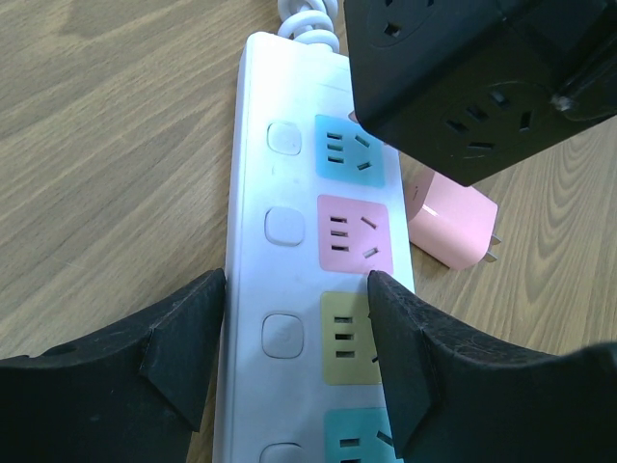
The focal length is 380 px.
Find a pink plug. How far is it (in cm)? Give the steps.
Pixel: (450, 216)
Endpoints: (431, 254), (474, 189)
Apparent span = sqrt((474 - 431)**2 + (254 - 189)**2) = 78 px
Physical span ~ 4.1 cm
Distance from the camera = focal length * physical span / apparent span = 380 * 4.1 / 78 = 20.0 cm
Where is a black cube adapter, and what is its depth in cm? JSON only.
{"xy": [472, 86], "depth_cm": 9.3}
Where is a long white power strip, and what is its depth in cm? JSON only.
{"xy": [318, 221], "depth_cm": 15.3}
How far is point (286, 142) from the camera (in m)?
0.162
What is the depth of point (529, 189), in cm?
26.1
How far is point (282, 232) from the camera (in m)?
0.147
